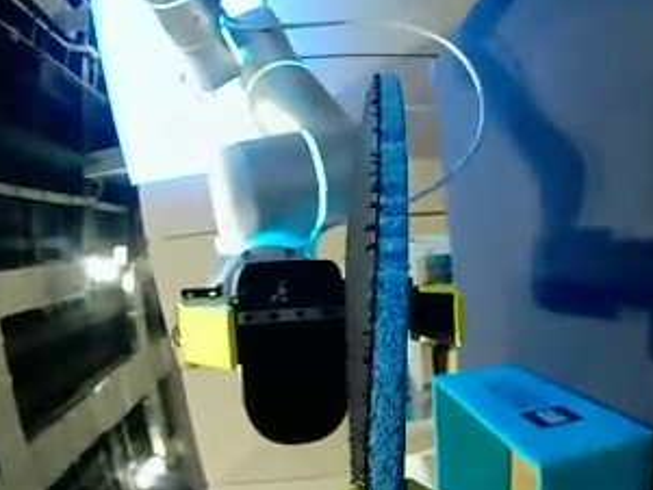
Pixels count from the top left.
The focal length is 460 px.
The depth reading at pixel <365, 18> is 2.10 m.
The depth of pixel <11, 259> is 3.84 m.
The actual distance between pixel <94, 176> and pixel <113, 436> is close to 3.18 m.
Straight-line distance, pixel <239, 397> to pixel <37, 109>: 4.01 m.
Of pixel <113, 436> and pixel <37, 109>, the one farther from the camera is pixel <113, 436>.
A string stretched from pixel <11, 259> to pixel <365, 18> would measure 3.95 m.
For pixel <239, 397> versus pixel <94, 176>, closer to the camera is pixel <239, 397>.
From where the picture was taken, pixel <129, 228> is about 5.78 m away.
